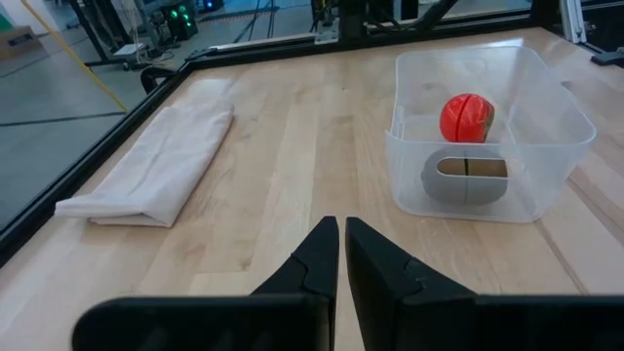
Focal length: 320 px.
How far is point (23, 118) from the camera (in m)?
2.949
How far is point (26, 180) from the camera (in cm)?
205.5
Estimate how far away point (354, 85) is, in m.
0.510
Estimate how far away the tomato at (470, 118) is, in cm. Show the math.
Real size: about 5.0 cm
Edges: (440, 118), (492, 118)
Size in the image = 492 - 440 = 52 px
Distance from the camera = focal length * real size / size in the image = 320 * 5.0 / 52 = 30.8 cm
